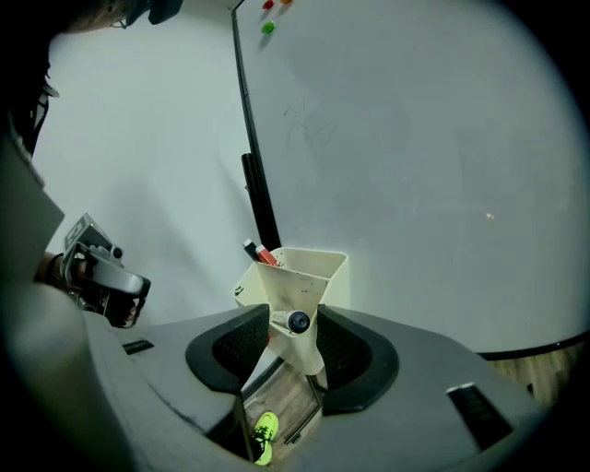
Please identify which of point <349, 121> and point <230, 277> is nearest the camera.
point <349, 121>
Judging from the image, how far is the whiteboard @ <415, 167> from point <212, 163>, in centimetres? Just the number.
70.4
Please compute the straight-line distance between point <289, 131> and point <210, 126>. In centimetres, please. Just the number.
66.1
